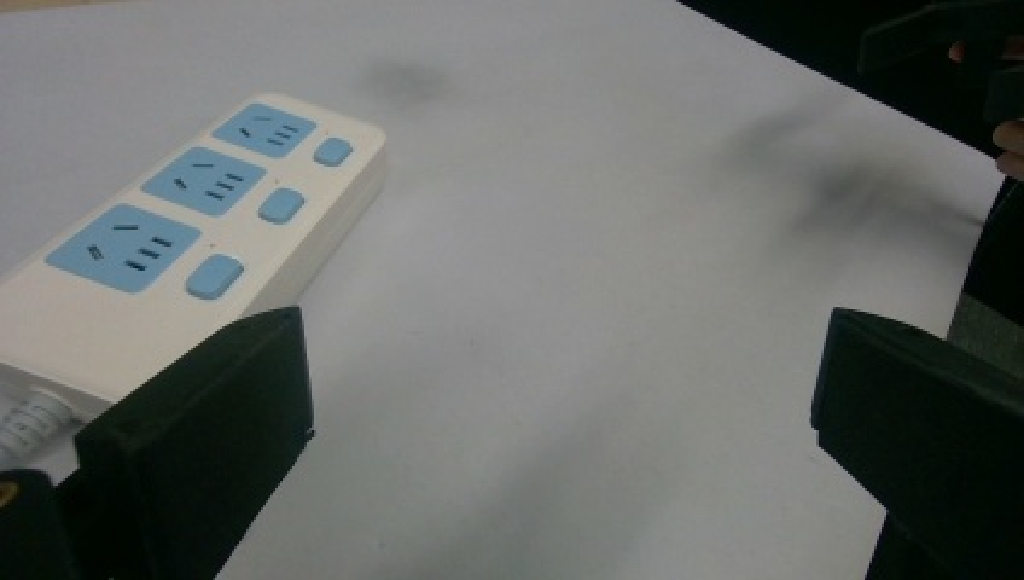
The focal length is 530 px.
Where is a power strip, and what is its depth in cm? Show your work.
Pixel: (182, 235)
Opposite edges: (8, 391), (373, 125)
Size in the image = sqrt((373 - 8)^2 + (391 - 125)^2) = 452 px
Physical size: about 17.1 cm
Depth = focal length * physical size / size in the image = 530 * 17.1 / 452 = 20.1 cm
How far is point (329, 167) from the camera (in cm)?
23.1
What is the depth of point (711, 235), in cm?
30.9
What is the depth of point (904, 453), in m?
0.069
